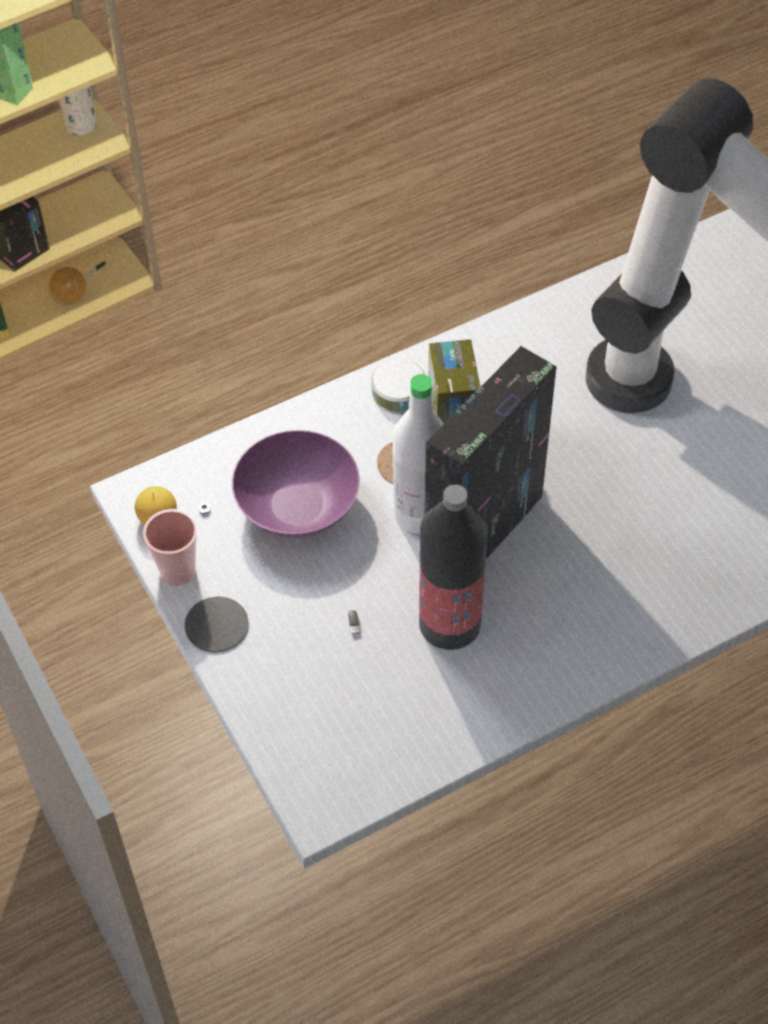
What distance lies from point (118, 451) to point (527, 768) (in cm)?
112.8

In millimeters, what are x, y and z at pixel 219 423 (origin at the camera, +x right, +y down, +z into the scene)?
(-356, -191, 3781)

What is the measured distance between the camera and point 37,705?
197.7 cm

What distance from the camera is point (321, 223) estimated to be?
4122mm

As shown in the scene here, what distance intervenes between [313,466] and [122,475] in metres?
0.29

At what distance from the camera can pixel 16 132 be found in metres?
3.68

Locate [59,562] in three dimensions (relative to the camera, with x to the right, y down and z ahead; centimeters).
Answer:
(-66.4, 10.3, 357.8)

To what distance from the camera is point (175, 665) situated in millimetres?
3436

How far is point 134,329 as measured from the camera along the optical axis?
3.94m

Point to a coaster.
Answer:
(216,624)

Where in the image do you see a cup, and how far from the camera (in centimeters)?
(172, 545), 251.0 centimeters

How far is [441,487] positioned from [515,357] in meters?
0.20

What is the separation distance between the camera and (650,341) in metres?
2.52

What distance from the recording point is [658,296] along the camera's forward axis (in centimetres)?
249.3

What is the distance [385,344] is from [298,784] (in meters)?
1.75

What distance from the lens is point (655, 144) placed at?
2245 mm

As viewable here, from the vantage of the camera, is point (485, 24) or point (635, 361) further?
point (485, 24)

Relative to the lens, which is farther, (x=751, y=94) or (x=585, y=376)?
(x=751, y=94)

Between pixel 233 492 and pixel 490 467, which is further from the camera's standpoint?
pixel 233 492
